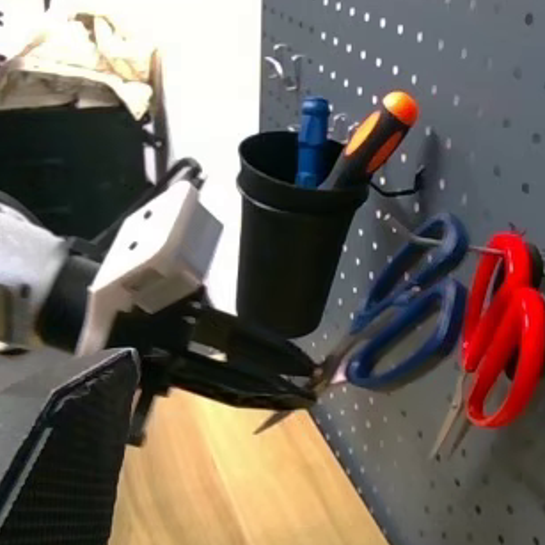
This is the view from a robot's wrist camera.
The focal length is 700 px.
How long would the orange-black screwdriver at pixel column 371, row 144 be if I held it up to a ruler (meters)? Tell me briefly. My estimate is 0.066 m.
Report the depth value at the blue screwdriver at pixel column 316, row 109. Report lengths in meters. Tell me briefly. The camera is 0.432 m from the blue screwdriver at pixel column 316, row 109.
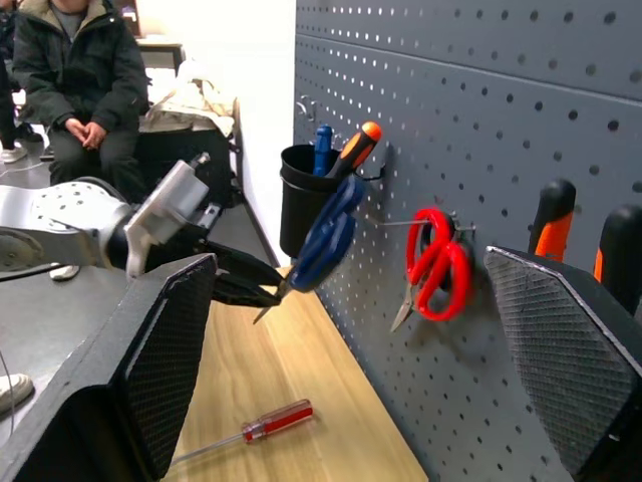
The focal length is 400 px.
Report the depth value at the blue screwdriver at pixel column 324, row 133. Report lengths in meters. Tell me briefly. The camera is 0.442 m from the blue screwdriver at pixel column 324, row 133.
